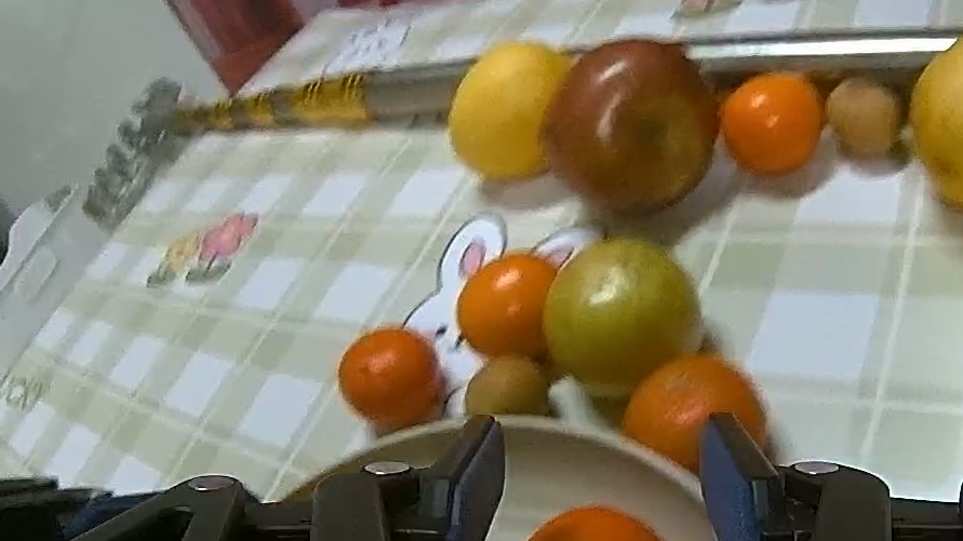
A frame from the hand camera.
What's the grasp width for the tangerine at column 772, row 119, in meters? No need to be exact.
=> 0.04
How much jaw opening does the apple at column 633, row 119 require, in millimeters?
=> 61
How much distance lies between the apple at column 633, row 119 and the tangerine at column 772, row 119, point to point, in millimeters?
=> 49
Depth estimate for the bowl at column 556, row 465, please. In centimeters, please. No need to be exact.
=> 21
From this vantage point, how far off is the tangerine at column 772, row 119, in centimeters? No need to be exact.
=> 28
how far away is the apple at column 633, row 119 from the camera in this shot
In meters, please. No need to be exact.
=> 0.27
